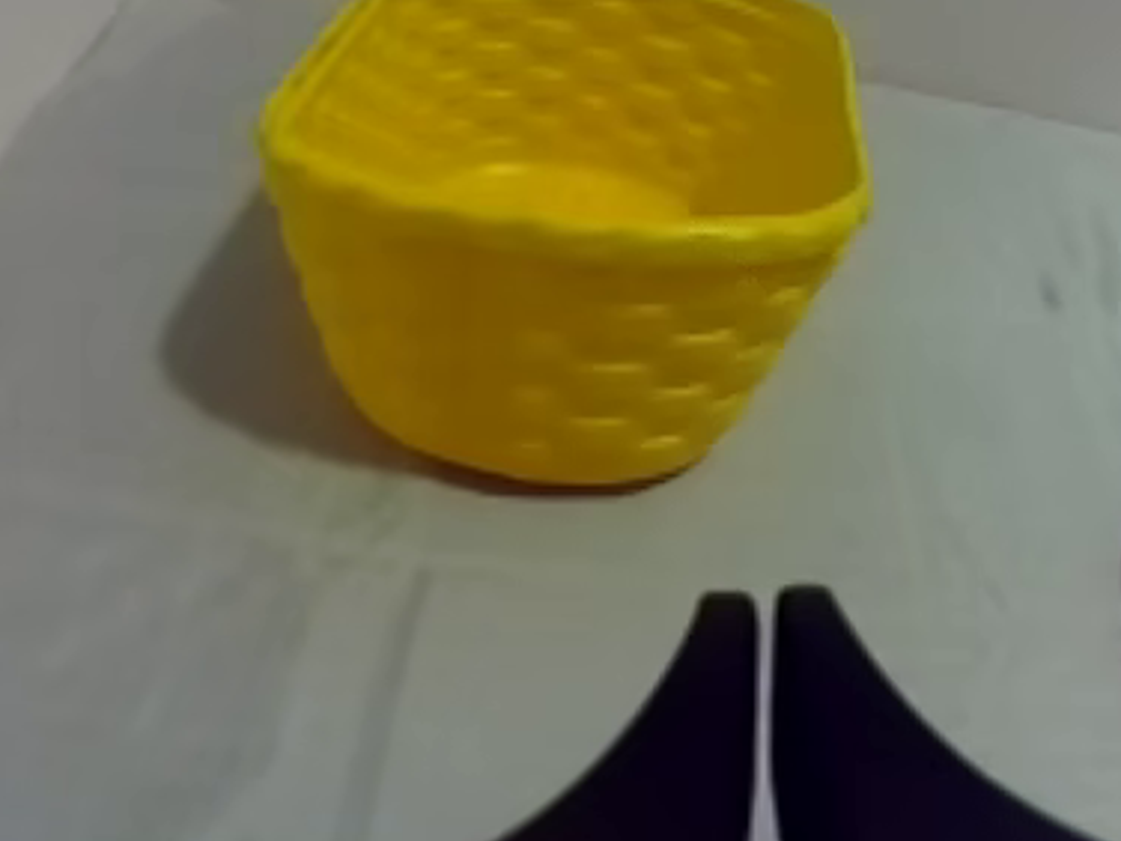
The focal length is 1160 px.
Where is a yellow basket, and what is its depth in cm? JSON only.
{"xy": [564, 171], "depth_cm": 53.1}
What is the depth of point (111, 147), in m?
0.503
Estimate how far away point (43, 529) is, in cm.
32.9
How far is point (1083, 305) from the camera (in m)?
0.537
